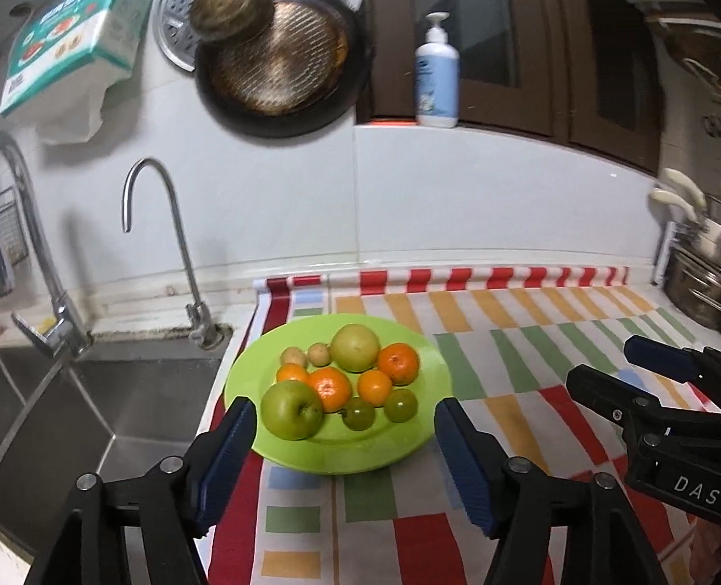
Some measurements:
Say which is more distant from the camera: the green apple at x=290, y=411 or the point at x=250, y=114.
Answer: the point at x=250, y=114
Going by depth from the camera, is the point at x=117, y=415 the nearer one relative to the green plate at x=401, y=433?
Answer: no
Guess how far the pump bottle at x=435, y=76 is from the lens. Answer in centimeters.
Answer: 36.5 centimeters
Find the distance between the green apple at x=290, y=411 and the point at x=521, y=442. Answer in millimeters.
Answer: 204 millimeters
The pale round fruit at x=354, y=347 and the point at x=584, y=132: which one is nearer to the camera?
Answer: the pale round fruit at x=354, y=347
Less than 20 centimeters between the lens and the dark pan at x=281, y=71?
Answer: no
